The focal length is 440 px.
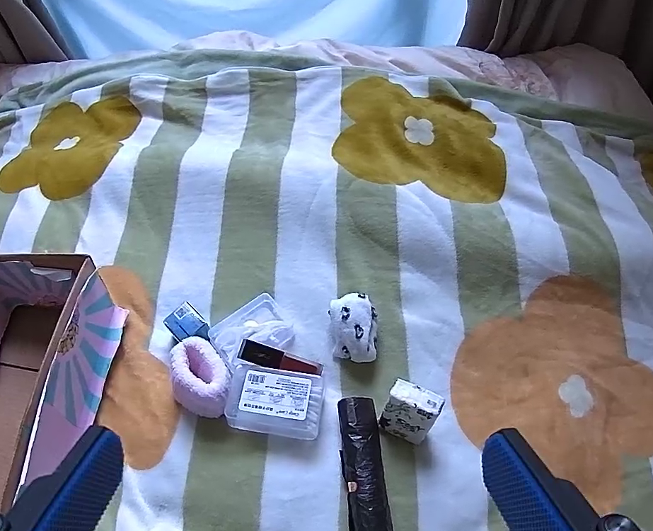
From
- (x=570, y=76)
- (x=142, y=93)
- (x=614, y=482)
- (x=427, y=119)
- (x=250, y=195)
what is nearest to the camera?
(x=614, y=482)

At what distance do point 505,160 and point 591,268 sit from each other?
0.633ft

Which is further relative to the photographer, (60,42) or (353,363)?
(60,42)

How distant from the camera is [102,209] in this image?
1.753ft

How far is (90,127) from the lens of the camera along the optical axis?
64.2 cm

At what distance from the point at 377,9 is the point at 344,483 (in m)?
1.02

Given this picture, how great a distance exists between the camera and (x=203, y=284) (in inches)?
19.06

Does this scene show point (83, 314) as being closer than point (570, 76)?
Yes

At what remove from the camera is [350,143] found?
1.924ft

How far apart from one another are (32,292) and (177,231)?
7.82 inches

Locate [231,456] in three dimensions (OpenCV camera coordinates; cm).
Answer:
(-8.8, 17.7, 36.8)

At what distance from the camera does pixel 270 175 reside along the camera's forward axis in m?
0.53

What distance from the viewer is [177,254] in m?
0.51

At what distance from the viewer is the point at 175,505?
33.8 cm

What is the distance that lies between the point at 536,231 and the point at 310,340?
0.978 feet

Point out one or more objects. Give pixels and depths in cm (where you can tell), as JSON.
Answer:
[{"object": "pink scrunchie", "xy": [197, 377], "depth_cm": 39.0}, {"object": "clear plastic case", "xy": [275, 401]}, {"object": "black roll", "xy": [365, 474], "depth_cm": 34.5}, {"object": "flowered striped blanket", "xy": [269, 221], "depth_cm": 51.6}, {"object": "small patterned box", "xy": [411, 409], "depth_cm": 35.1}]

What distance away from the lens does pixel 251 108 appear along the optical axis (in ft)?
2.13

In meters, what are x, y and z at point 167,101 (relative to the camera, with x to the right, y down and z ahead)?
(-0.259, -0.278, 0.650)
